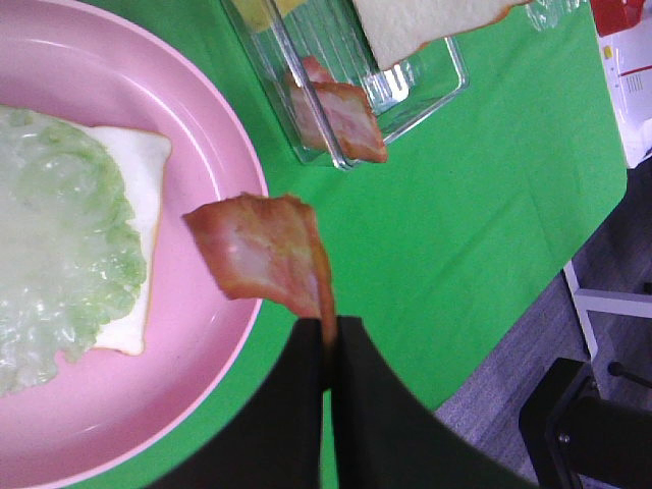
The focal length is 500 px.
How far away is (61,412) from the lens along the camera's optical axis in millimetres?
234

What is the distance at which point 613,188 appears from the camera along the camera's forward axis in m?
0.59

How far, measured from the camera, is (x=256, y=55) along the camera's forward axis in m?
0.30

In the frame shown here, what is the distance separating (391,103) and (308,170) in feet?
0.31

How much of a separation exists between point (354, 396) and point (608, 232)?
2405mm

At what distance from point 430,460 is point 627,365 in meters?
2.67

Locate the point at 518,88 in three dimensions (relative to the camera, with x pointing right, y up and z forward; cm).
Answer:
(18.2, 12.6, 47.6)

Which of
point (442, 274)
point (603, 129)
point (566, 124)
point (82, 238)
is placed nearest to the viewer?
point (82, 238)

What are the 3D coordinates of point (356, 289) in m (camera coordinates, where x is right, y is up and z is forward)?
(0.023, -0.048, 0.354)

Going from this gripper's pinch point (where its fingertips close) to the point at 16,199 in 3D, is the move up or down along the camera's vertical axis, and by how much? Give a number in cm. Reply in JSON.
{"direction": "up", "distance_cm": 4.1}

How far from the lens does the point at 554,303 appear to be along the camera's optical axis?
180.9 cm

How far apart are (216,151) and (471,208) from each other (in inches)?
9.69

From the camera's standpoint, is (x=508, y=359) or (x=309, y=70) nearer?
(x=309, y=70)

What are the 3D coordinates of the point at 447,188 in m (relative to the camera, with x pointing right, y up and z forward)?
(0.102, 0.027, 0.415)

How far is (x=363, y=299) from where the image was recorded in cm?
35.8

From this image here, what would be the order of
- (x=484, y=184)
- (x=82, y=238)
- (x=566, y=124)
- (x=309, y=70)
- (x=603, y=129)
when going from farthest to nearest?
(x=603, y=129)
(x=566, y=124)
(x=484, y=184)
(x=309, y=70)
(x=82, y=238)

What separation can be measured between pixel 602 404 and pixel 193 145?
417 mm

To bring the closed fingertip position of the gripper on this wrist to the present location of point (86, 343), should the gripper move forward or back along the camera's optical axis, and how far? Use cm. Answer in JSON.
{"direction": "forward", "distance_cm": 10.4}

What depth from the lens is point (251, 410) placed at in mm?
79

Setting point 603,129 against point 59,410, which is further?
point 603,129

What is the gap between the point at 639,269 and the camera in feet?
7.72

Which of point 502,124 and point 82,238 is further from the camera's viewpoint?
point 502,124

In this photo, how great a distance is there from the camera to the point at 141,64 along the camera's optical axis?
0.25m

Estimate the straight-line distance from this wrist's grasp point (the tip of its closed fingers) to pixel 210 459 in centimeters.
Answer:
5.7

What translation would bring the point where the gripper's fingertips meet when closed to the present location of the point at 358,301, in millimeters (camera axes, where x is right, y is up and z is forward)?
(24, -24, 235)

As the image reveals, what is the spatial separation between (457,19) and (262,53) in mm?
123

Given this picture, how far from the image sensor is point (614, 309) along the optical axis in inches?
73.89
